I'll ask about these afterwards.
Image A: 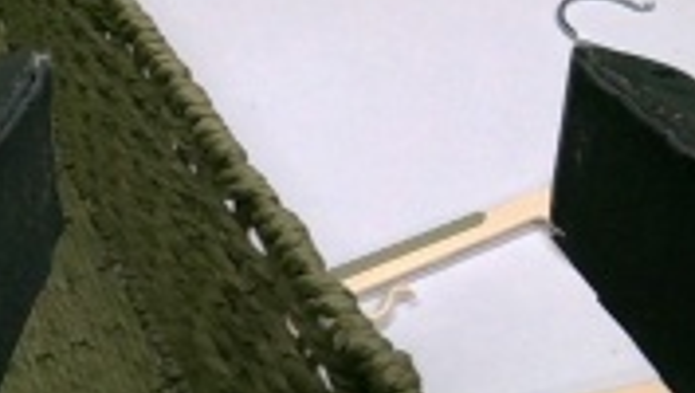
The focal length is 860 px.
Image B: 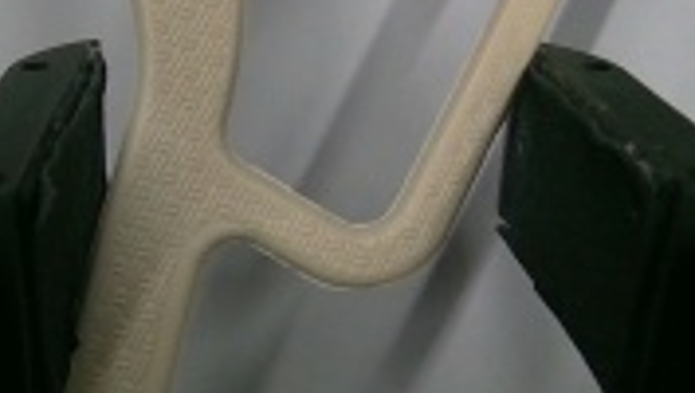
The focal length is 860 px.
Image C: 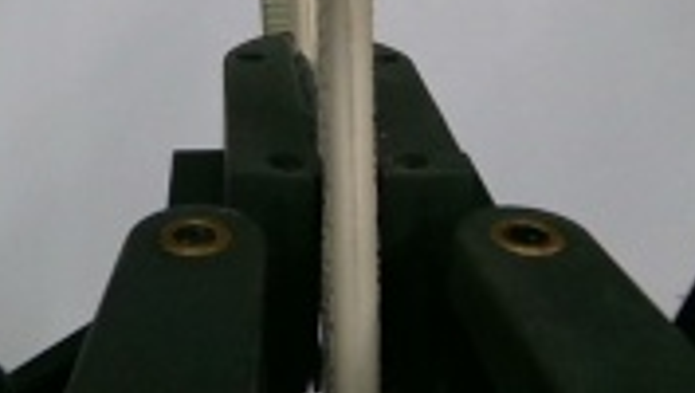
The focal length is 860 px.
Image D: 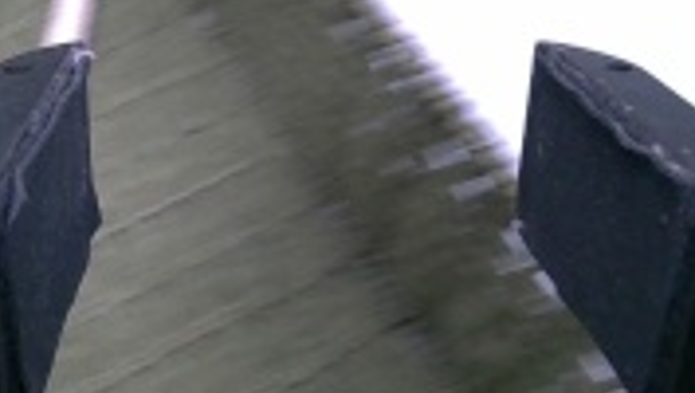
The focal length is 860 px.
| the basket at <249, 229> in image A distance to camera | 17.2cm |
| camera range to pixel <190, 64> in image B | 8.4cm |
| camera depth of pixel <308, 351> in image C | 8.9cm |
